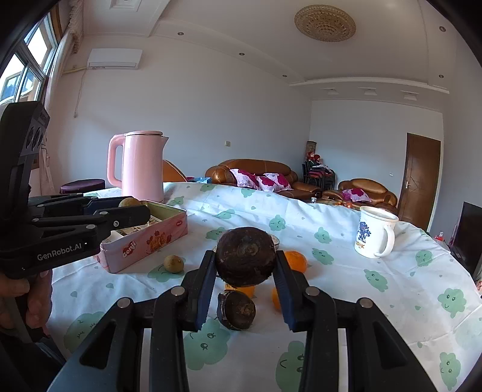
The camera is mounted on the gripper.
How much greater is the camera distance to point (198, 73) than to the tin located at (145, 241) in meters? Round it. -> 2.1
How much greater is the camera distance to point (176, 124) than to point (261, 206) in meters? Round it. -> 1.9
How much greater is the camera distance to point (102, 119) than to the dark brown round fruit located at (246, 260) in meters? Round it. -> 1.6
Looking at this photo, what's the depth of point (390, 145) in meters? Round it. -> 2.9
